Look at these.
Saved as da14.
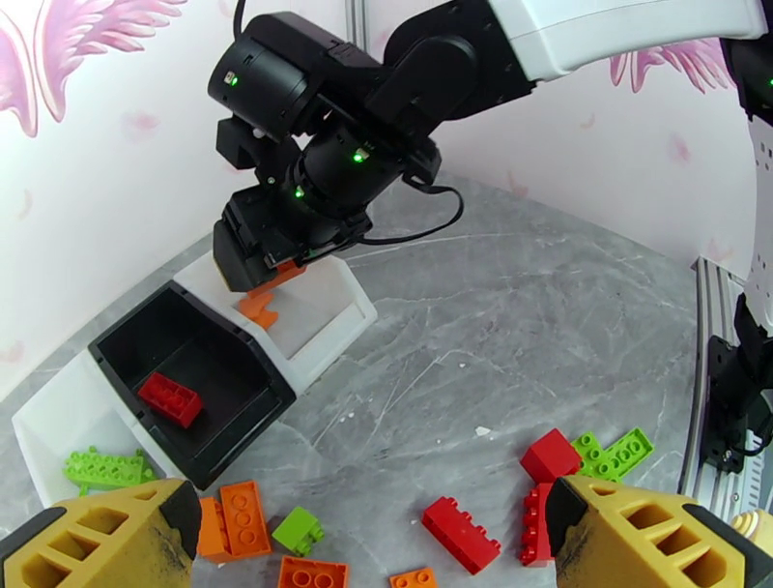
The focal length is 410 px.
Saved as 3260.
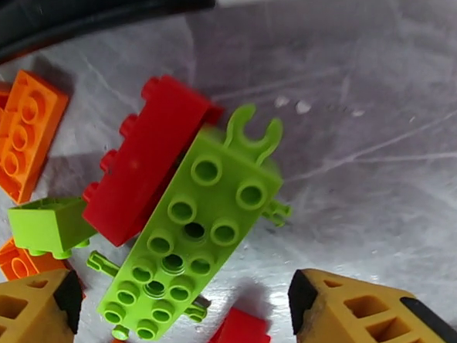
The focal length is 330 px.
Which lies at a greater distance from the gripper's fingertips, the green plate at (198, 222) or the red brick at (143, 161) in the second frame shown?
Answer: red brick
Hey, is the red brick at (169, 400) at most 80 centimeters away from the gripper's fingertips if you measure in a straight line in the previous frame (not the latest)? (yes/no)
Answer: Yes
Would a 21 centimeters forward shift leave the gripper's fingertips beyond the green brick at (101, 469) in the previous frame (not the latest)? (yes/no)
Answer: Yes
